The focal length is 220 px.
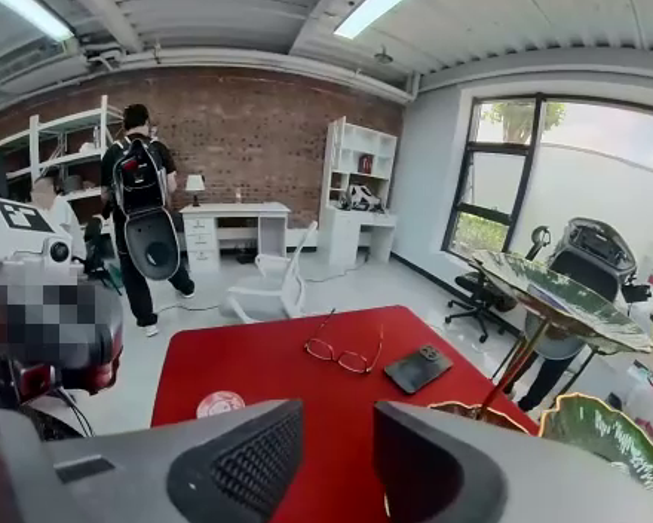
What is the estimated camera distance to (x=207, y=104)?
2.455 meters

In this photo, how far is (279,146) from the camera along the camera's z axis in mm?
2973

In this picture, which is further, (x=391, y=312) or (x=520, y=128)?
(x=520, y=128)

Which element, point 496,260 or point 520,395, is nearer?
point 496,260

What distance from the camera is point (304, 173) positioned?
10.578 feet

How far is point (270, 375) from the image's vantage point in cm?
35.7

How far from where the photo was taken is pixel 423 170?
308.1 centimetres

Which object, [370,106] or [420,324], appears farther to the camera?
[370,106]

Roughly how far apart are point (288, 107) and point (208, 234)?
2.001 m

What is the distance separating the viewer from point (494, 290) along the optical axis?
67.25 inches

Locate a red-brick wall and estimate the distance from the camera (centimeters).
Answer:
[263, 137], 285.8 centimeters

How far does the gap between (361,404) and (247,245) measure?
3208 mm

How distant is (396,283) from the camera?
281.2cm

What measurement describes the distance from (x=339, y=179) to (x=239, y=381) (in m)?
3.328

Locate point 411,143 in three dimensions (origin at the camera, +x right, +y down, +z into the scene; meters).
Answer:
(1.307, -1.878, 3.243)

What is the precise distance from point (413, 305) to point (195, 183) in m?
2.820

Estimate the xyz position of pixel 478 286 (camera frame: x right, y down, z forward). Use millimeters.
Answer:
(1346, 188, 1743)

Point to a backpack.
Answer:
[143,204]

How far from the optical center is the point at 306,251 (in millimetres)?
3614
